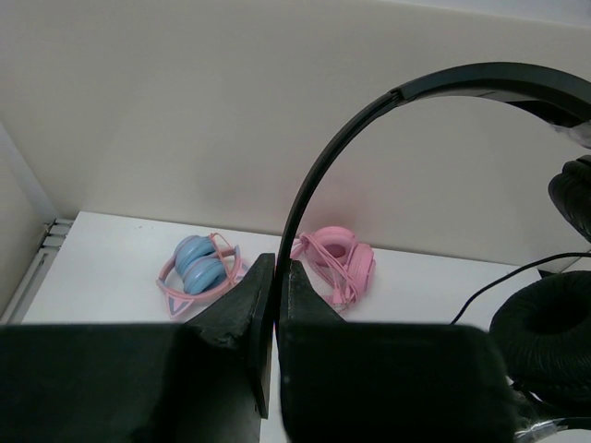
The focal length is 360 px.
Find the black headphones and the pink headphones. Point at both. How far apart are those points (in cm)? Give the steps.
Black headphones: at (540, 329), depth ≈ 15.6 cm
Pink headphones: at (342, 260), depth ≈ 72.2 cm
Offset across the image ≈ 2.9 cm
Depth offset = 72.2 - 15.6 = 56.6 cm
Total distance = √(offset across the image² + depth offset²) = √(2.9² + 56.6²) = 56.7 cm
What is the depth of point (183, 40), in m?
0.487
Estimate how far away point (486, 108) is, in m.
0.551
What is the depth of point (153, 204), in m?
0.755
